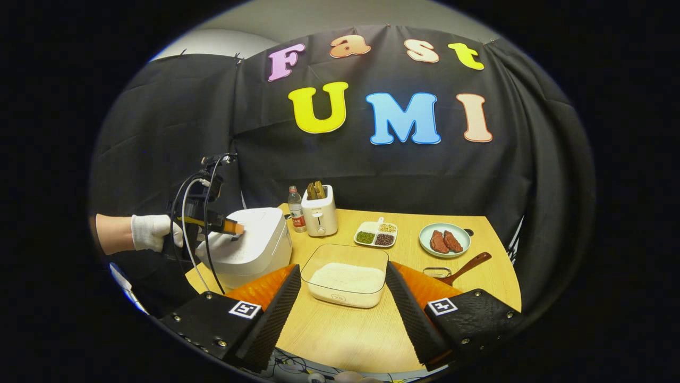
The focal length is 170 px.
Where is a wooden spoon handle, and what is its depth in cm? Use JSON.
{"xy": [449, 280], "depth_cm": 27.3}
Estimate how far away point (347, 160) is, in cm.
83.0
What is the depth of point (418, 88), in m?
0.613
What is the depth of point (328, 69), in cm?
66.6
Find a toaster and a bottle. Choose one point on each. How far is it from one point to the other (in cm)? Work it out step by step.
Toaster: pixel (317, 208), depth ≈ 60.1 cm
Bottle: pixel (294, 197), depth ≈ 64.7 cm
Difference across the image ≈ 10.7 cm
Depth difference = 64.7 − 60.1 = 4.6 cm
Straight-line distance = √(difference across the image² + depth difference²) = √(10.7² + 4.6²) = 11.6 cm
